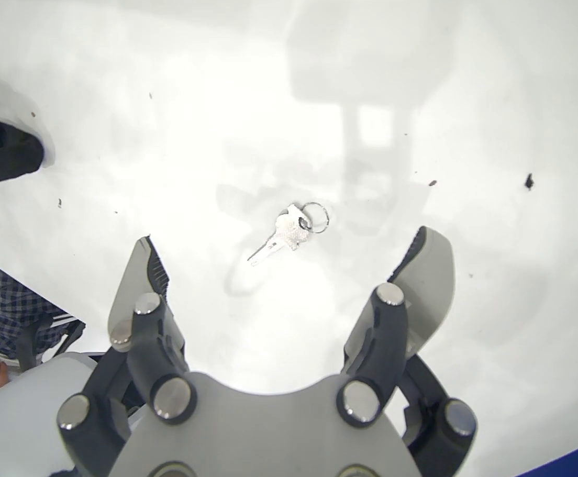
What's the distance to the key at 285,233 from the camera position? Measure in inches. About 6.8in.
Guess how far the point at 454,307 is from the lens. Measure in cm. About 16.3cm.
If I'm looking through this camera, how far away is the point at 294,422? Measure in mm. About 57mm.
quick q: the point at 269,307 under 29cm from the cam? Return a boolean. True
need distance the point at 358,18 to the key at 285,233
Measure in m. About 0.122m.
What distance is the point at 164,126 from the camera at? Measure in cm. About 15.7cm.
